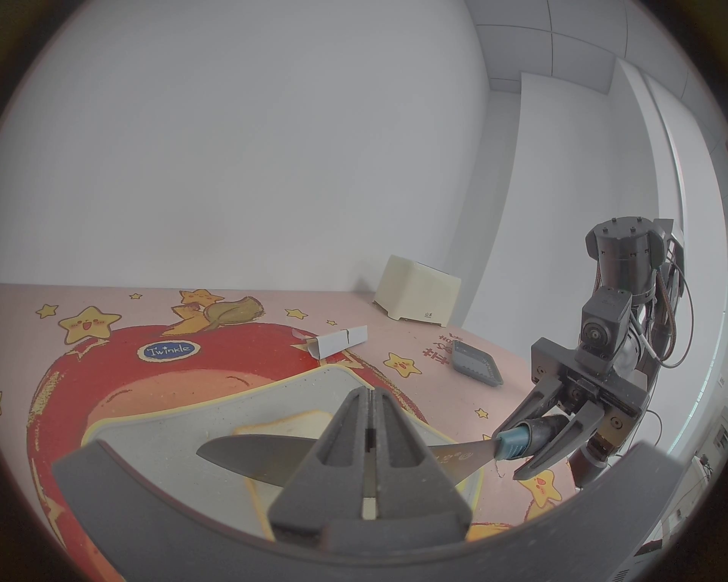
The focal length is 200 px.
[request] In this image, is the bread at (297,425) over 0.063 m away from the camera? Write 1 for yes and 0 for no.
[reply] 1
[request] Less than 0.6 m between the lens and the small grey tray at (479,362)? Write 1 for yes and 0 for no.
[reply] 1
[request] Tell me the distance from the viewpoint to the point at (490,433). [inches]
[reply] 6.9 in
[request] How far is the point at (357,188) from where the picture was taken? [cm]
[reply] 49.8 cm
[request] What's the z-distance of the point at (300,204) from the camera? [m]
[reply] 0.389 m
